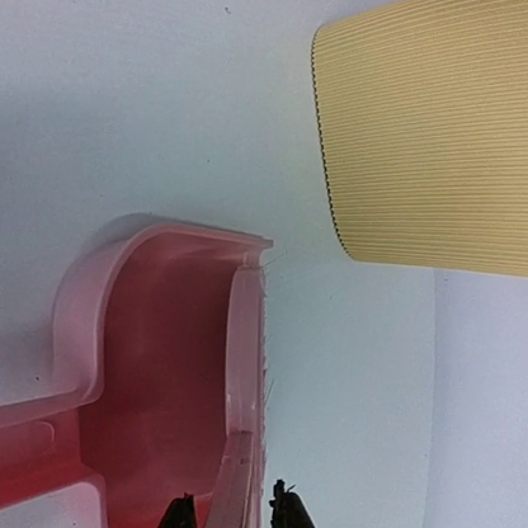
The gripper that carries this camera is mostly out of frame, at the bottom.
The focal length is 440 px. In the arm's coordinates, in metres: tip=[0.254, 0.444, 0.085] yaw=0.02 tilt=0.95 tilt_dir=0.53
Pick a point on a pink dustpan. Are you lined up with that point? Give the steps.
Pink dustpan: pixel (152, 419)
Spot straight below the gripper: (54, 430)
Offset right in the picture ≈ 0.047 m
Offset up in the picture ≈ -0.007 m (measured parallel to the ground, though from here the point appears above the landing spot)
Picture right, in the arm's axes = (cos(yaw), sin(yaw)) = (cos(0.02), sin(0.02)) = (1.000, 0.020)
Picture up, in the arm's axes = (-sin(yaw), cos(yaw)) = (-0.020, 1.000)
Move = offset right · picture right + offset up · picture up = 0.047 · (1.000, 0.020) + (-0.007) · (-0.020, 1.000) = (0.047, -0.006) m
Goal = tip + move = (0.254, 0.444) + (0.047, -0.006) = (0.301, 0.438) m
Distance to move = √(0.047² + (-0.006)²) = 0.047 m
Lined up (within 0.02 m)? 0.047 ≥ 0.02, so no
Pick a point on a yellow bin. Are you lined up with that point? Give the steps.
Yellow bin: pixel (443, 128)
Spot straight below the gripper: (54, 430)
Offset right in the picture ≈ 0.187 m
Offset up in the picture ≈ 0.140 m
Picture right, in the arm's axes = (cos(yaw), sin(yaw)) = (cos(0.02), sin(0.02)) = (1.000, 0.020)
Picture up, in the arm's axes = (-sin(yaw), cos(yaw)) = (-0.020, 1.000)
Move = offset right · picture right + offset up · picture up = 0.187 · (1.000, 0.020) + 0.140 · (-0.020, 1.000) = (0.184, 0.144) m
Goal = tip + move = (0.254, 0.444) + (0.184, 0.144) = (0.438, 0.588) m
Distance to move = √(0.184² + 0.144²) = 0.234 m
Lined up (within 0.02 m)? 0.234 ≥ 0.02, so no
